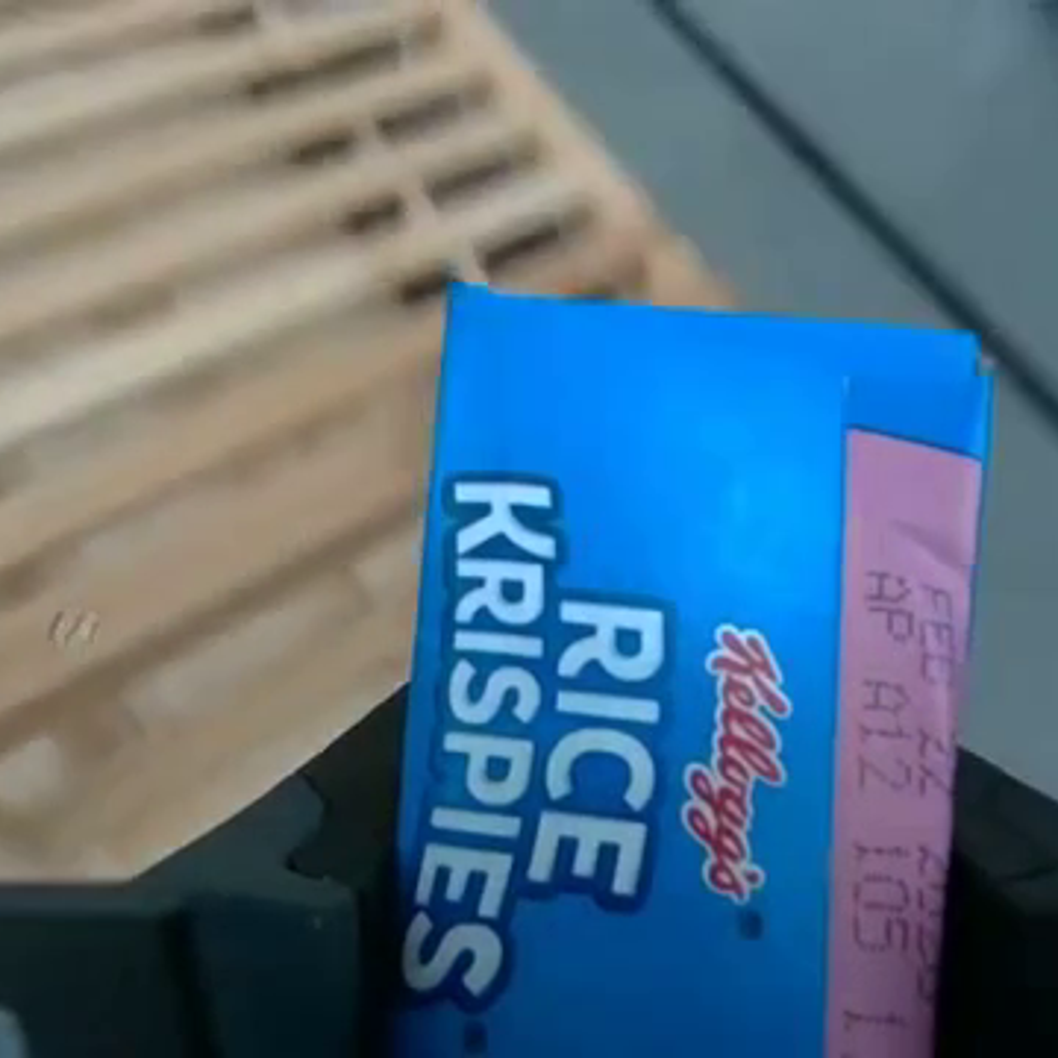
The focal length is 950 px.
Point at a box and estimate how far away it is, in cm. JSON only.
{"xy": [709, 465], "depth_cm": 6.9}
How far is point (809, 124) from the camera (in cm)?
181.3
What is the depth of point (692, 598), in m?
0.067
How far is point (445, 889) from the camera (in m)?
0.065
